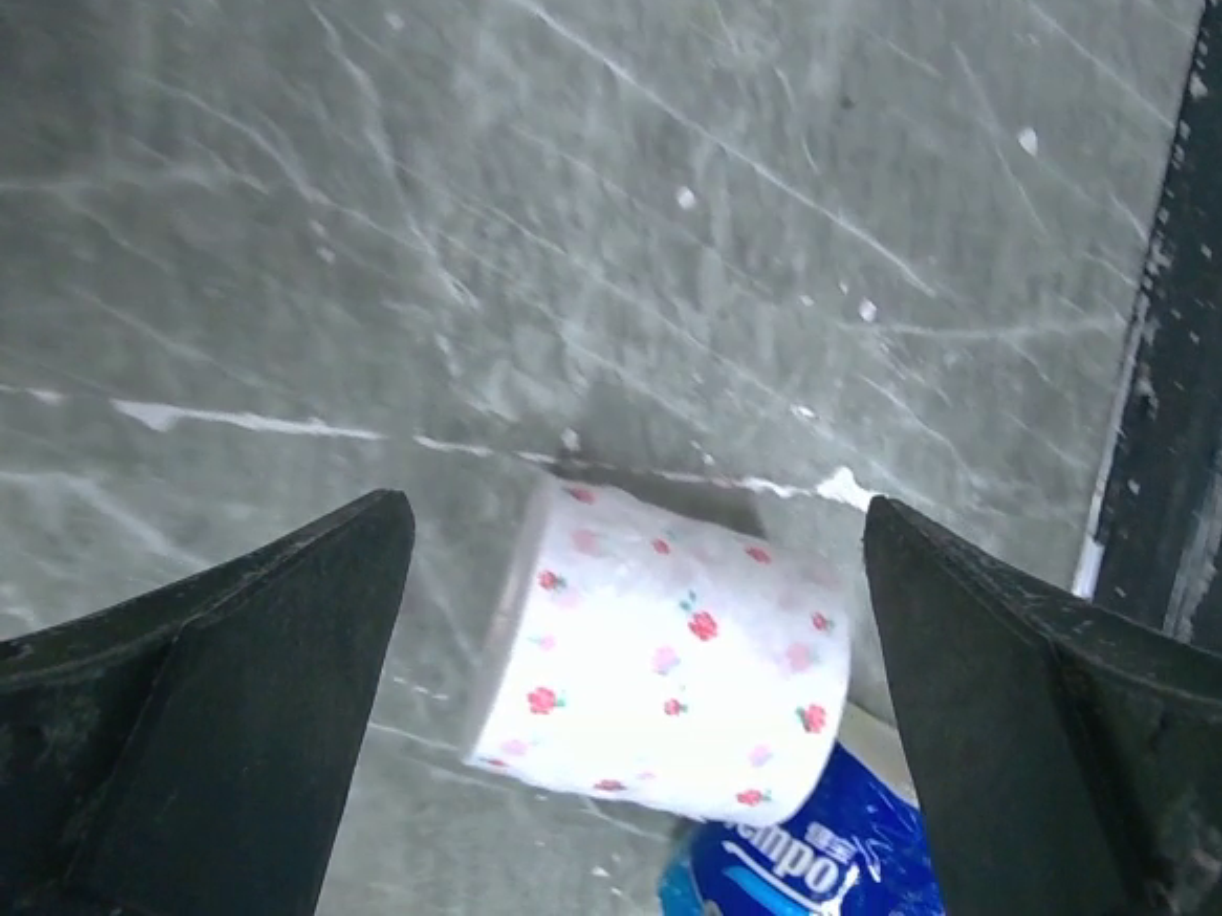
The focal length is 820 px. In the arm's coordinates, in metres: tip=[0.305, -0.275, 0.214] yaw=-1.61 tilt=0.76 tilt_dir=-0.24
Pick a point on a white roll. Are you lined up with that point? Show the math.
White roll: at (667, 655)
Going straight down, the gripper lands at: (590, 403)
Error right in the image ~ 0.017 m
Error up in the image ~ -0.070 m
Image right, in the arm's axes = (cos(yaw), sin(yaw)) = (cos(-1.61), sin(-1.61)) = (-0.039, -0.999)
Image up, in the arm's axes = (-sin(yaw), cos(yaw)) = (0.999, -0.039)
Move = error right * image right + error up * image up = 0.017 * (-0.039, -0.999) + (-0.070) * (0.999, -0.039) = (-0.071, -0.014) m
New position = tip + move = (0.305, -0.275) + (-0.071, -0.014) = (0.234, -0.289) m
Distance to move = sqrt((-0.071)**2 + (-0.014)**2) = 0.072 m
Lined up (within 0.02 m)? 0.072 >= 0.02, so no
